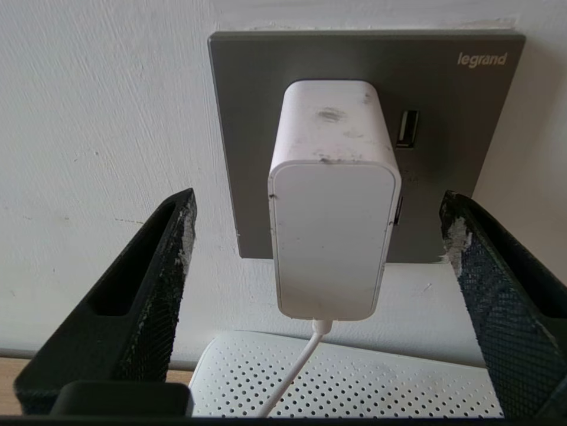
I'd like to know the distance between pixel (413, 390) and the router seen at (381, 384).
0.6 in.

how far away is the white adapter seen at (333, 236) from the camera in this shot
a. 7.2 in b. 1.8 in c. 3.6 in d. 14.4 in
c. 3.6 in

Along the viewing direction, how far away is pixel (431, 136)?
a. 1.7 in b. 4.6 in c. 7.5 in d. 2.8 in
b. 4.6 in

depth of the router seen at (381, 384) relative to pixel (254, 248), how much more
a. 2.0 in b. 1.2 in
a. 2.0 in

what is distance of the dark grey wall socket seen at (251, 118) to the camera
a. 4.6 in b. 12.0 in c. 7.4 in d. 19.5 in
a. 4.6 in

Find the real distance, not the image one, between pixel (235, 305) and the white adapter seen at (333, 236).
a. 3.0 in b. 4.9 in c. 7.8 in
b. 4.9 in

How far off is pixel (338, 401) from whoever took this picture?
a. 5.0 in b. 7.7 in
b. 7.7 in

